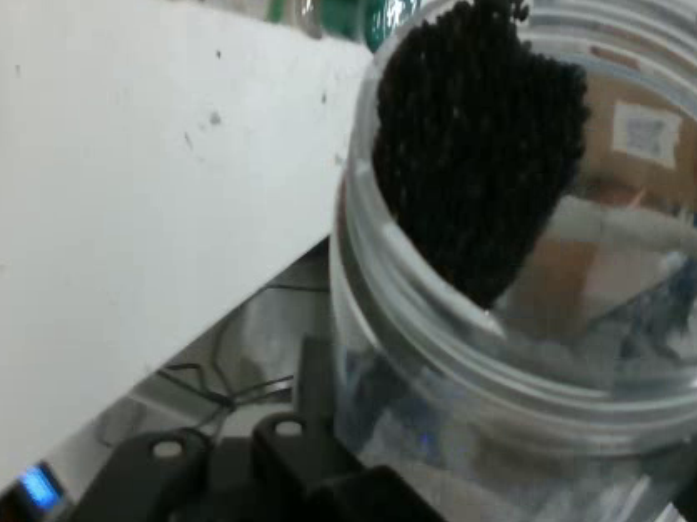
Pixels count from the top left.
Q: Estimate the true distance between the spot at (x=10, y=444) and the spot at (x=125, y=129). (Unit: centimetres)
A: 13 centimetres.
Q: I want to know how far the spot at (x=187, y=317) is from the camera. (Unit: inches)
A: 19 inches.
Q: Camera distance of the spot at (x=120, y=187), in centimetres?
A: 40 centimetres.
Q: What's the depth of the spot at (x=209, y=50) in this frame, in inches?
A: 17 inches.
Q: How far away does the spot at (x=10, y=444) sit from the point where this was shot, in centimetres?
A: 39 centimetres.
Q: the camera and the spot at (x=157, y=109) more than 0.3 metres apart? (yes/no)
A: Yes.
